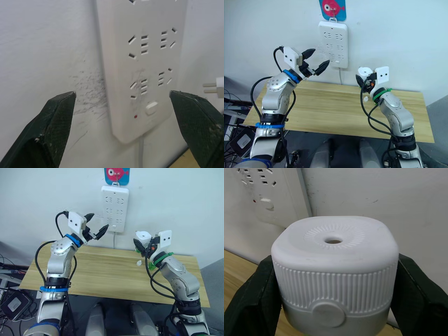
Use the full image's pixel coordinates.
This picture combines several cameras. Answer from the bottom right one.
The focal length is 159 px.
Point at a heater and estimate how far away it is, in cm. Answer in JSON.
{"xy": [334, 263], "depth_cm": 5.8}
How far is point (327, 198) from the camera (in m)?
0.17
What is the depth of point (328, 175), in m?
0.15
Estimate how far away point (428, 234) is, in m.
0.14
